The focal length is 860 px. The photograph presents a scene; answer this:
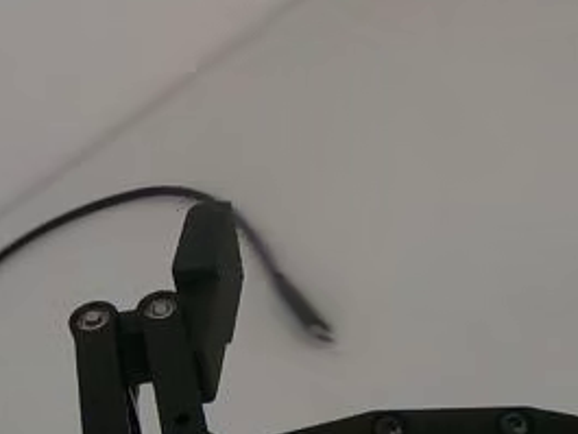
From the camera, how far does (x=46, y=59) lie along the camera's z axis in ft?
1.607

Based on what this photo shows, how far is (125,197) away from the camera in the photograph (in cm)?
50.6

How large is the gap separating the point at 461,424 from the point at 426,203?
284 millimetres

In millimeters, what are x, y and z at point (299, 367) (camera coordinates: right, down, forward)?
(5, 60, 352)

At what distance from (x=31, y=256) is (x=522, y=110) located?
0.281m

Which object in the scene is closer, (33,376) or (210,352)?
(210,352)

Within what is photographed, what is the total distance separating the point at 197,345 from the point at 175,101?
1.382ft

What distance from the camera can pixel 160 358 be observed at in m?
0.148

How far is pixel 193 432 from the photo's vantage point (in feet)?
0.442

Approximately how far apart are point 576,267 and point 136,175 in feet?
0.923

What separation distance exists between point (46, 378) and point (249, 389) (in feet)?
0.401

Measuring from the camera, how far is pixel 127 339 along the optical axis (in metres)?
0.153

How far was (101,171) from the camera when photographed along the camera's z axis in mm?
529

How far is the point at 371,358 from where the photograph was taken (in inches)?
13.36

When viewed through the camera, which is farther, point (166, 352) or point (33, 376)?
point (33, 376)

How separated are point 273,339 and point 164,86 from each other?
0.761ft

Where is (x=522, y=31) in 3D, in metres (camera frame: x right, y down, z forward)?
(0.130, -0.103, 0.463)

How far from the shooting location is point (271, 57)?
0.564 meters

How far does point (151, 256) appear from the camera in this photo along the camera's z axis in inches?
18.56

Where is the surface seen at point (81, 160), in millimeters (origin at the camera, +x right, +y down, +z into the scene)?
(-122, -35, 534)
